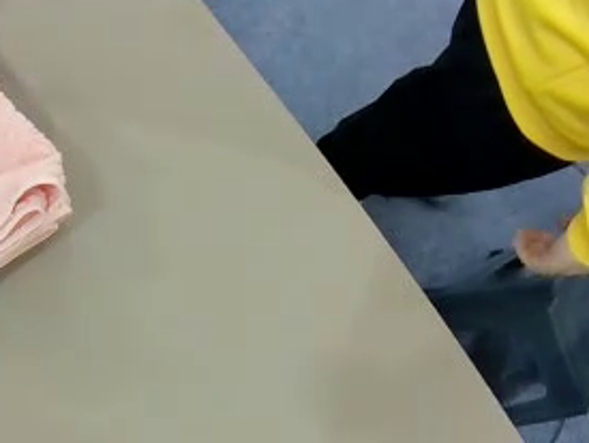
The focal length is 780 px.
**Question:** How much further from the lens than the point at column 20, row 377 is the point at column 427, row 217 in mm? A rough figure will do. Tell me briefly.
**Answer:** Something like 1179 mm.

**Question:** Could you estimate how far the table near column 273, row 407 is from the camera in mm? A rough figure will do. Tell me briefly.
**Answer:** The depth is 640 mm.

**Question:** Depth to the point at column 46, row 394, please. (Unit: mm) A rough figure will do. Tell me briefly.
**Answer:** Around 578 mm.

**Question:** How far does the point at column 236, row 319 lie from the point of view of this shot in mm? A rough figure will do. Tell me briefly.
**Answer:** 644 mm from the camera.

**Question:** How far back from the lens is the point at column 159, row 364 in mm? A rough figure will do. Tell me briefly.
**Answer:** About 614 mm.

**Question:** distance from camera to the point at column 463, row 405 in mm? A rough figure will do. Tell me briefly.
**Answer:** About 704 mm from the camera.

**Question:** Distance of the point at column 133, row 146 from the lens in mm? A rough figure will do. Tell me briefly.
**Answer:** Approximately 645 mm.

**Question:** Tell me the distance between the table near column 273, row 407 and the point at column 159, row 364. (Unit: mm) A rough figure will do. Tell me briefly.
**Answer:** roughly 104 mm

